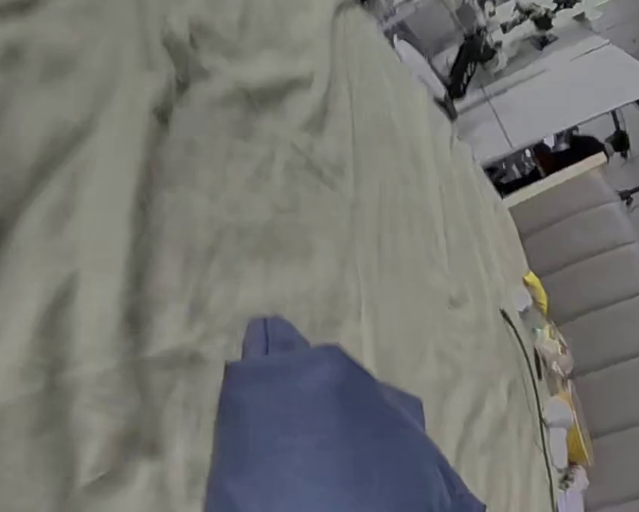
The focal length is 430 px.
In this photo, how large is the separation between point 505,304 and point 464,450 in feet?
1.447

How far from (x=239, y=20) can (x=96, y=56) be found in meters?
0.185

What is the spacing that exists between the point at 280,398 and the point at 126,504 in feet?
0.262

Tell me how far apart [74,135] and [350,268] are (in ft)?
0.640

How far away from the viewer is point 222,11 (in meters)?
0.315

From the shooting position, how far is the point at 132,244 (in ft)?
0.529

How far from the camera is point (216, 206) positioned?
0.213m

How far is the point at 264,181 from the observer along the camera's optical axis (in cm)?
25.9

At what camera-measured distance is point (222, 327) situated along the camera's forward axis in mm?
181

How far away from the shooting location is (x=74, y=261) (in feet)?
0.450

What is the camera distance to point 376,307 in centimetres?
30.5

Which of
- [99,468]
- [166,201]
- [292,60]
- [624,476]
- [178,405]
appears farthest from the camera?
[624,476]

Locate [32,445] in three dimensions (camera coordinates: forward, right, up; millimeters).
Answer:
(98, -83, -49)

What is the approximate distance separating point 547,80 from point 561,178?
2.400 m

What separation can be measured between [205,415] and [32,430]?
0.067 metres

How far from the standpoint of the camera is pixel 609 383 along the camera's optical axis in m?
0.826

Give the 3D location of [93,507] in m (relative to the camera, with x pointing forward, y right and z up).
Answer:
(0.102, -0.069, -0.070)

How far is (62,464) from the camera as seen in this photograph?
10.2 cm

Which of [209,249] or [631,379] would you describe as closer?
[209,249]

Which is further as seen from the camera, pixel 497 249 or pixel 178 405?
pixel 497 249

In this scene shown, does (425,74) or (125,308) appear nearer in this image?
(125,308)

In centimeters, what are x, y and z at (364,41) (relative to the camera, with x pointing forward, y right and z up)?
(69.8, 7.0, 37.4)

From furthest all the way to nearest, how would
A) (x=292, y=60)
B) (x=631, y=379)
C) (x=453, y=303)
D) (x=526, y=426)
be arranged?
(x=631, y=379) → (x=526, y=426) → (x=453, y=303) → (x=292, y=60)
